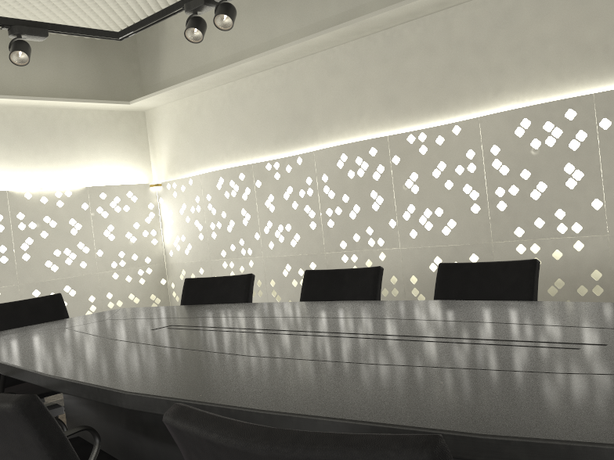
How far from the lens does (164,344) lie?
6.90 feet

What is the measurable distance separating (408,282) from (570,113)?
4.21 ft

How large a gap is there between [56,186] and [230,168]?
1.35m

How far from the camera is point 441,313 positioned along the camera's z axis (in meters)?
2.09

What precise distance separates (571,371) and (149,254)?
4663 mm

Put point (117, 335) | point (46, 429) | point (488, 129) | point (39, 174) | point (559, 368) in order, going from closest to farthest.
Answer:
point (46, 429), point (559, 368), point (117, 335), point (488, 129), point (39, 174)

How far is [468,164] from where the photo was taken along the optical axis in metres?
3.62

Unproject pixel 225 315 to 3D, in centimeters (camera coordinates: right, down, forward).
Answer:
(-31, 32, 263)

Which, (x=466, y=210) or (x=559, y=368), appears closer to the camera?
(x=559, y=368)

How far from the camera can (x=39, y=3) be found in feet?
14.2

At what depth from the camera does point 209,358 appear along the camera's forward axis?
179cm

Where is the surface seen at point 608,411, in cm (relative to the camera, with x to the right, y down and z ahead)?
(44, 27, 100)

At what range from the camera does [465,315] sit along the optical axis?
1994 millimetres

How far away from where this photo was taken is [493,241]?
3.56 metres

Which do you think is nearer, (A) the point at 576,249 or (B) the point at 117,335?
(B) the point at 117,335

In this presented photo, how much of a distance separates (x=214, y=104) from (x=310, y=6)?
3.75 feet

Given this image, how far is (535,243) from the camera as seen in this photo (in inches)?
137

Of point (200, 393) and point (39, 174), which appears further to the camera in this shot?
point (39, 174)

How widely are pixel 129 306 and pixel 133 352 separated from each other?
3501 millimetres

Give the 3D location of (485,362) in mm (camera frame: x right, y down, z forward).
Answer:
(361, 268, 1391)

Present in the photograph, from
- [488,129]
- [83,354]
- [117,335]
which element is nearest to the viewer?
[83,354]

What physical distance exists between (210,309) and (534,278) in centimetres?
130

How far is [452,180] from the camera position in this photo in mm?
3701
